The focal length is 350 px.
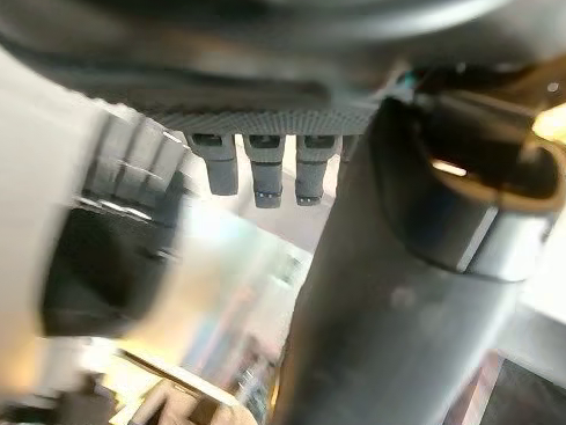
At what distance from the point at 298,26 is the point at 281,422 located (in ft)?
0.318

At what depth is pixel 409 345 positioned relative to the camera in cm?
6.2

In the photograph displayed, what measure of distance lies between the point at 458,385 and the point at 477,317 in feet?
0.068

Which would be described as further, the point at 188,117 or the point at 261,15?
the point at 188,117

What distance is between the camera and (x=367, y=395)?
7.2 centimetres

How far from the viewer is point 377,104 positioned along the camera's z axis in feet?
0.203

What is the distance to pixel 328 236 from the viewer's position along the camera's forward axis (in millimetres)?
70

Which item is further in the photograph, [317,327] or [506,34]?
[317,327]

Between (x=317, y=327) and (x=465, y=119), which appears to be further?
(x=317, y=327)

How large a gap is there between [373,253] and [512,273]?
0.86 inches

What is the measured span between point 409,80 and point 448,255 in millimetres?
28

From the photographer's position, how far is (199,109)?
0.072m

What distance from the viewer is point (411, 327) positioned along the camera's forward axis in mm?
60

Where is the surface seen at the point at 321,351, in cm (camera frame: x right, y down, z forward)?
(0.8, 3.0, 7.3)

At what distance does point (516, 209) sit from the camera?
48 millimetres

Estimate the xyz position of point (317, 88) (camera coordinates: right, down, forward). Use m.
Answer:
(0.006, -0.020, 0.058)

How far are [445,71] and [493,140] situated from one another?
13 millimetres

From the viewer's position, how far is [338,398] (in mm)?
75

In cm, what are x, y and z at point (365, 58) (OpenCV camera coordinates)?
(1.2, -2.2, 5.2)

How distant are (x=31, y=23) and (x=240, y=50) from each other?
0.028 m

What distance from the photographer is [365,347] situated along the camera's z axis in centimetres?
6.5
